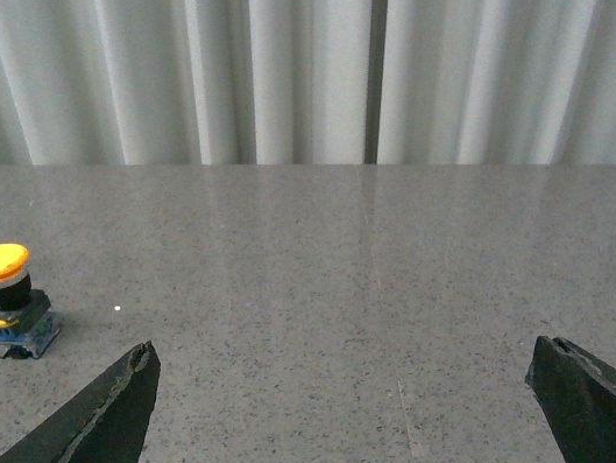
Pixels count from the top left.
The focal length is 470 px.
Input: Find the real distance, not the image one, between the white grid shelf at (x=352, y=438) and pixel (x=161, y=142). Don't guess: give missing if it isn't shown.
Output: missing
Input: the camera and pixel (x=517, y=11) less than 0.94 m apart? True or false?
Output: True
